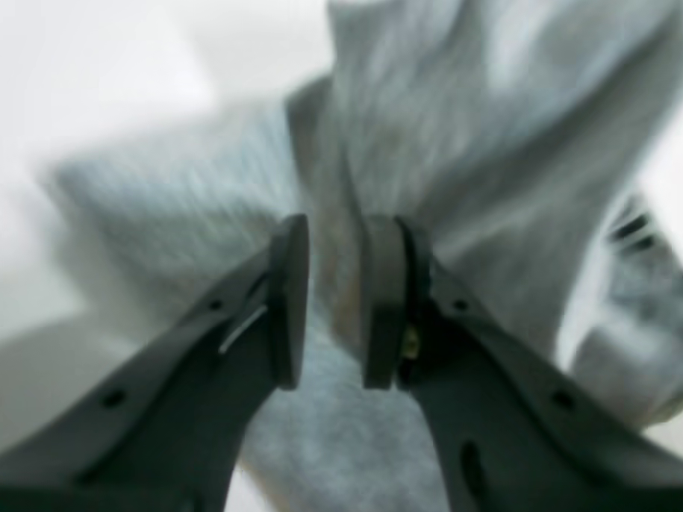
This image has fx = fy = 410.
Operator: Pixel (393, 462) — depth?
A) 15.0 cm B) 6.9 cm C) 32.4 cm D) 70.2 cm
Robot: A
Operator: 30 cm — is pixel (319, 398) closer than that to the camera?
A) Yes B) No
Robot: A
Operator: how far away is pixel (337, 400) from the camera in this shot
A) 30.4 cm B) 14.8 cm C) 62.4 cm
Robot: B
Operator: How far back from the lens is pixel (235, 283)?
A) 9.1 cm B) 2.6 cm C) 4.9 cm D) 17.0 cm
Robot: A
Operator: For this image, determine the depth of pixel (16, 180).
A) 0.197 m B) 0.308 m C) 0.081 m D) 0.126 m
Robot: D
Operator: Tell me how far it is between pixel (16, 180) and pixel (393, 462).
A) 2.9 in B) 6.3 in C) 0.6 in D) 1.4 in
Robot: B
